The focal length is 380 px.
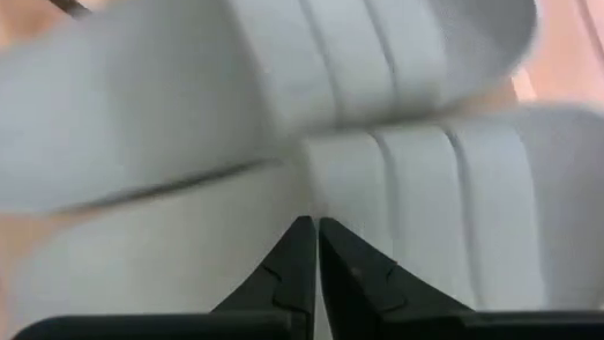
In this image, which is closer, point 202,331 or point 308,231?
point 202,331

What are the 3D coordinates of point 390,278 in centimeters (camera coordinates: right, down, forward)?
(1.6, 2.0, 7.0)

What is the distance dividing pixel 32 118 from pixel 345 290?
13.8 centimetres

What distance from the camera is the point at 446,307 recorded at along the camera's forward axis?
0.202ft

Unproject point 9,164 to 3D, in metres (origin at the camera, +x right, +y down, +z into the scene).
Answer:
(-0.113, -0.002, 0.140)

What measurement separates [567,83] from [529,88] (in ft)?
0.08

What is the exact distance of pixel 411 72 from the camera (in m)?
0.13

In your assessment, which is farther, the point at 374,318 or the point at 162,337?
the point at 374,318

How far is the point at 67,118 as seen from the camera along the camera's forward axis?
14.2 centimetres

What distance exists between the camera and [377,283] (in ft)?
0.23

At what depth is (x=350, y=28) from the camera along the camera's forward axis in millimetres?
124

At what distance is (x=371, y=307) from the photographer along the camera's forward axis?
0.211 feet

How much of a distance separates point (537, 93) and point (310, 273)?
0.23 metres

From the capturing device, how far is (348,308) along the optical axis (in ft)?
0.26

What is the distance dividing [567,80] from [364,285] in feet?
0.78

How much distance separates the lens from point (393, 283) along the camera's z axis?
6.8cm

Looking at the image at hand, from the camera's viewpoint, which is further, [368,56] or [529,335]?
[368,56]
